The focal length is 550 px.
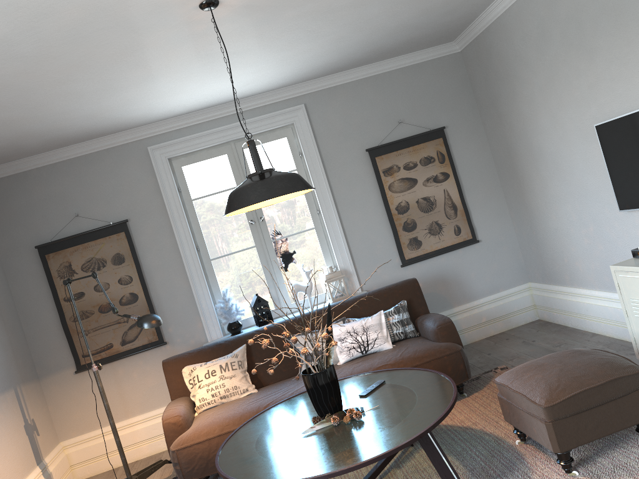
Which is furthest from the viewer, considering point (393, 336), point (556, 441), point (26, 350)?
point (26, 350)

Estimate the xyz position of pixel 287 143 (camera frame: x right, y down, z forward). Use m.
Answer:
(-0.29, -0.84, 5.06)

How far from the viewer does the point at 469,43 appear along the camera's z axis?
16.6ft

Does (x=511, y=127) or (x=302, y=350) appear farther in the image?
(x=511, y=127)

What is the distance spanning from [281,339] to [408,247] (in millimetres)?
1537

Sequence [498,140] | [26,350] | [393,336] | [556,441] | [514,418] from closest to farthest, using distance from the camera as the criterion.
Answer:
[556,441]
[514,418]
[393,336]
[26,350]
[498,140]

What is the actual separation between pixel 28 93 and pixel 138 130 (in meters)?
1.50

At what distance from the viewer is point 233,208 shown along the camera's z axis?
2726 mm

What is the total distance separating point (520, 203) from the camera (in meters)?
5.03

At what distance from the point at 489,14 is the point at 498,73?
49 cm

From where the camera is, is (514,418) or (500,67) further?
(500,67)

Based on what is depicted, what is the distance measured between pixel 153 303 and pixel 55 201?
121 cm

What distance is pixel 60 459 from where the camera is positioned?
456cm

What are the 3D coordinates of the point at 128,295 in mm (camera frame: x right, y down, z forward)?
(-1643, 518, 4768)

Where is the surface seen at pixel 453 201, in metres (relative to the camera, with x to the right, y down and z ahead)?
(1.26, -0.32, 5.17)

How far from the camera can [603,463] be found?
2609 mm

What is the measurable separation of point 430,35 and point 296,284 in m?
2.43

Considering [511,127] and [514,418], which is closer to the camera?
[514,418]

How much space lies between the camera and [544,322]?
16.7 feet

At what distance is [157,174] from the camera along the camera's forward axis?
4820mm

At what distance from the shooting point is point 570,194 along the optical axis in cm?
425

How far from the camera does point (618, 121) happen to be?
3.47 meters

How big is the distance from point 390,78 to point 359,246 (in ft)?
5.20
